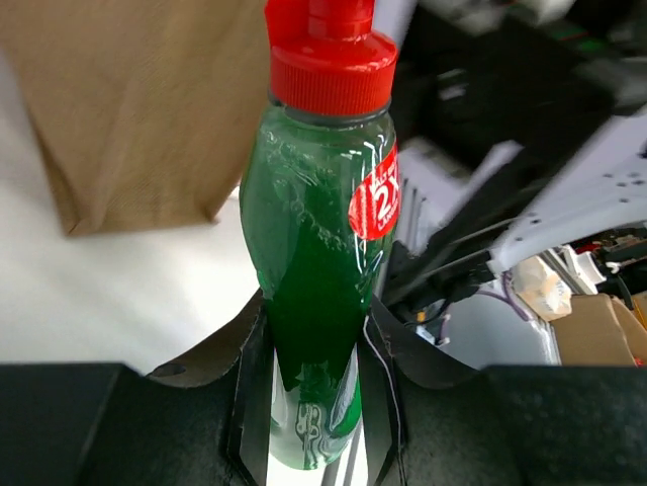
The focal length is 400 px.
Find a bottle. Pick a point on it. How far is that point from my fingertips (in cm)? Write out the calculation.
Where the fingertips would meet: pixel (320, 298), depth ≈ 14.9 cm
Bottle: pixel (314, 254), depth ≈ 10.0 cm
Ahead = object depth - fingertip depth = 10.0 - 14.9 = -4.9 cm
Right of the fingertips ≈ -0.1 cm
Down from the fingertips ≈ -1.7 cm
Total distance = √(ahead² + right² + down²) = √((-4.9)² + (-0.1)² + (-1.7)²) = 5.2 cm
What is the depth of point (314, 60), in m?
0.080
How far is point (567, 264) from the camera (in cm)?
114.0
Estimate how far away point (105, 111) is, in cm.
25.1
